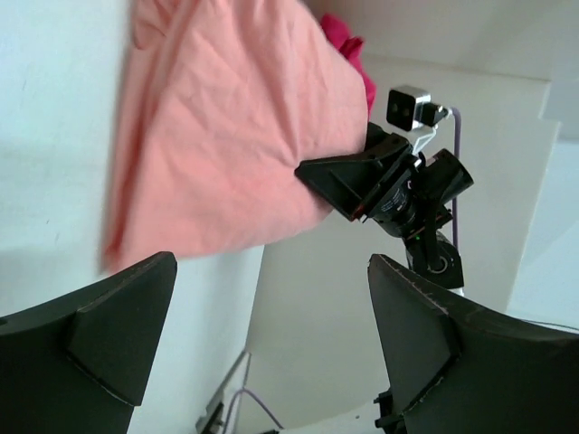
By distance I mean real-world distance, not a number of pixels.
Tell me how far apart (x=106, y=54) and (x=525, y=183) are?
819 mm

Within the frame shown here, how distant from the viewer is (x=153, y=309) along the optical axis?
12.8 cm

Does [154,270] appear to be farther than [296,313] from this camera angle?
No

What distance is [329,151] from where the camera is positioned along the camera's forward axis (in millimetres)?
355

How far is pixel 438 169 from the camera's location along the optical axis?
0.429 meters

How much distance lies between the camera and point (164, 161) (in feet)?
0.769

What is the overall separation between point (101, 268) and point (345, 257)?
0.636 m

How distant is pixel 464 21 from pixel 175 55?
0.557 meters

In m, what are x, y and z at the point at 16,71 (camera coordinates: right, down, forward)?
(-0.111, -0.062, 0.146)

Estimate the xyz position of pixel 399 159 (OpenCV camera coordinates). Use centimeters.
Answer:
(12.6, -6.6, 38.4)

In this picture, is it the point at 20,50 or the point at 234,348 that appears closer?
the point at 20,50

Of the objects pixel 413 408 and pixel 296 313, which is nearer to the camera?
pixel 413 408

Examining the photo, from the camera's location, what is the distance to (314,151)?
34.0cm

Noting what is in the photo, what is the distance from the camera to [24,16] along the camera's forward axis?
0.145m

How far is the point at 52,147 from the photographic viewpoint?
172 mm

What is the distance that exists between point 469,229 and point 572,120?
19.26 inches

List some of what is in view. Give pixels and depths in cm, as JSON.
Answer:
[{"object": "pink t-shirt", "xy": [235, 136], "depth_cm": 26.6}]

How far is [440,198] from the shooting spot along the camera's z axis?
424mm
